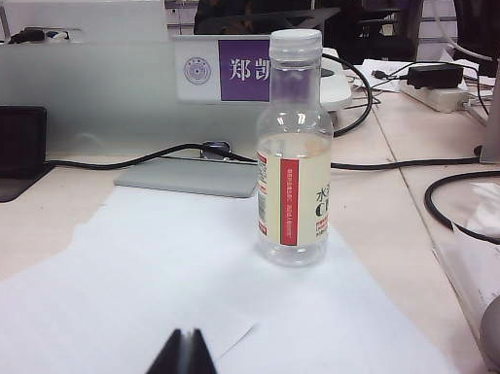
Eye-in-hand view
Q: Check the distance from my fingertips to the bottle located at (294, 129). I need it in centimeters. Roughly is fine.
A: My estimate: 27 cm.
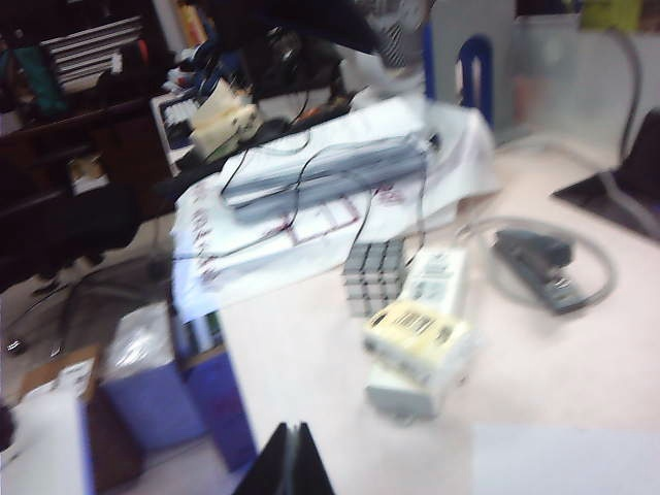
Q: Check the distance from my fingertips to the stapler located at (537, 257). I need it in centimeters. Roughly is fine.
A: My estimate: 41 cm.
